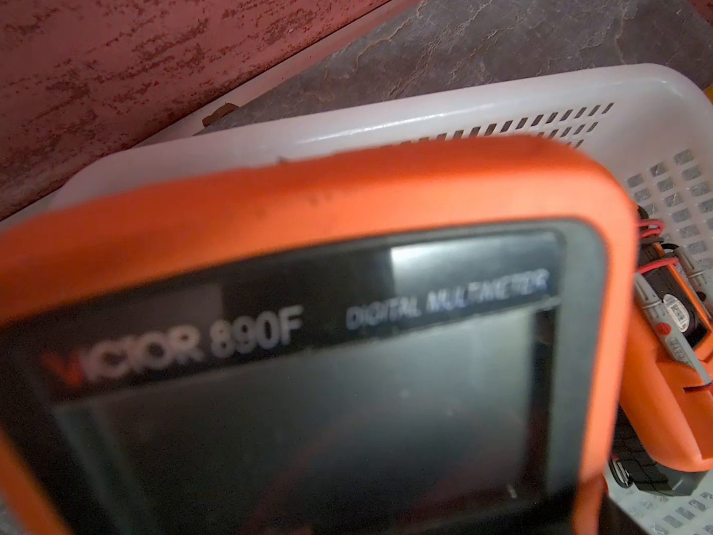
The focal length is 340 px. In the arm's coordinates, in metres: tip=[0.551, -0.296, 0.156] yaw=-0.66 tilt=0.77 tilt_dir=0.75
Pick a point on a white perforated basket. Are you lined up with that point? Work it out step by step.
White perforated basket: at (643, 121)
Spot straight below the gripper: (334, 404)
Error right in the image ≈ 0.185 m
Error up in the image ≈ 0.161 m
Image right, in the arm's axes = (cos(yaw), sin(yaw)) = (cos(-0.66), sin(-0.66)) = (0.790, -0.613)
Image up, in the arm's axes = (-sin(yaw), cos(yaw)) = (0.613, 0.790)
Move = error right × image right + error up × image up = 0.185 × (0.790, -0.613) + 0.161 × (0.613, 0.790) = (0.245, 0.014) m
Target = tip + move = (0.551, -0.296) + (0.245, 0.014) = (0.796, -0.282) m
Distance to move = √(0.245² + 0.014²) = 0.245 m
Lined up (within 0.02 m)? 0.245 ≥ 0.02, so no
